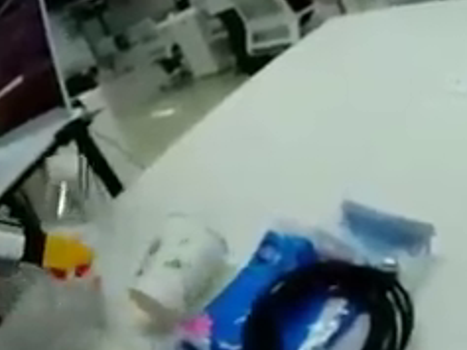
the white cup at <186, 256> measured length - 9.2 centimeters
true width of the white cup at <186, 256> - 6.0 centimeters
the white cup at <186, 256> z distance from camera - 34.6 centimeters
